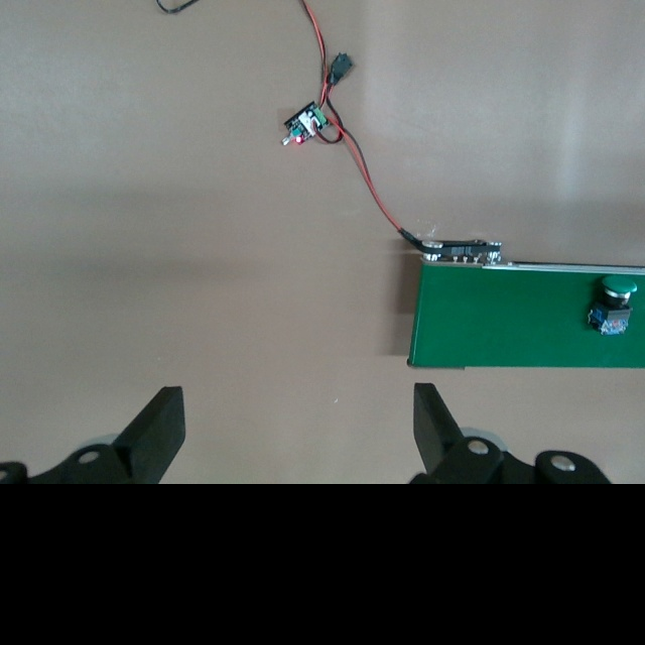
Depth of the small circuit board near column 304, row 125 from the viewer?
Roughly 511 millimetres
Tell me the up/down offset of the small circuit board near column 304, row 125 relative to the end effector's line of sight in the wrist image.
Up 189 millimetres
